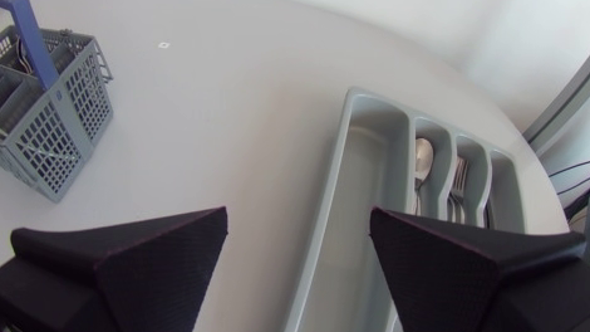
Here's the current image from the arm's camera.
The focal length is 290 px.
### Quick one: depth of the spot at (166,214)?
About 267 millimeters.

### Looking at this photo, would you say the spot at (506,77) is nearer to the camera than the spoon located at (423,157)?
no

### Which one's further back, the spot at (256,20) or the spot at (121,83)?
That's the spot at (256,20).

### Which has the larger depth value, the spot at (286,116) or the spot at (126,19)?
The spot at (126,19) sits farther back.

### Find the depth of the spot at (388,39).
Around 561 millimeters.

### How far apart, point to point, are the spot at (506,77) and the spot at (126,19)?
I'd say 944 millimeters.

